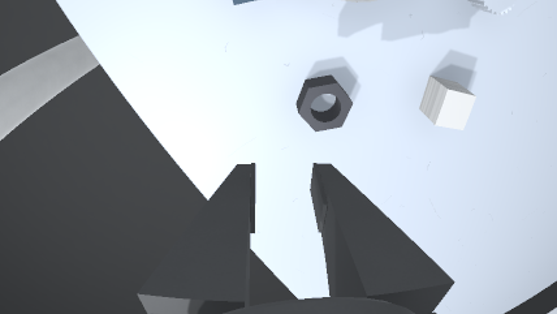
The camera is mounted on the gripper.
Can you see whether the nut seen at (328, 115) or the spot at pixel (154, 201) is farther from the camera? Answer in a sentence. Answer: Of the nut seen at (328, 115) and the spot at pixel (154, 201), the one with the larger depth is the spot at pixel (154, 201).
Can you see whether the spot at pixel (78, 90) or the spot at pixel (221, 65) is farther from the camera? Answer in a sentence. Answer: Of the spot at pixel (78, 90) and the spot at pixel (221, 65), the one with the larger depth is the spot at pixel (78, 90).
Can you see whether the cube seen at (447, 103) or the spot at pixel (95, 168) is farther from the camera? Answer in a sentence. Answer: Of the cube seen at (447, 103) and the spot at pixel (95, 168), the one with the larger depth is the spot at pixel (95, 168).
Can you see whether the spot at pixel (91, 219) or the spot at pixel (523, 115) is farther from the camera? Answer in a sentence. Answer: Of the spot at pixel (91, 219) and the spot at pixel (523, 115), the one with the larger depth is the spot at pixel (91, 219).
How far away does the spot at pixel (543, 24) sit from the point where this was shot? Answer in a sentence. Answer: The depth of the spot at pixel (543, 24) is 21.5 centimeters.
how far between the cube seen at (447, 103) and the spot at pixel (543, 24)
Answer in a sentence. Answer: Going straight from the cube seen at (447, 103) to the spot at pixel (543, 24) covers 16.2 centimeters.
